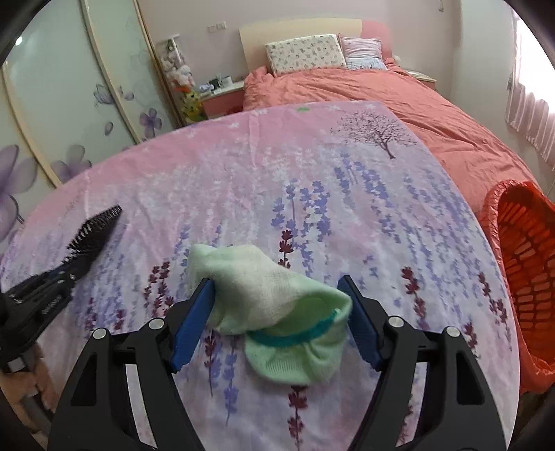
orange duvet pixel	(x=381, y=93)
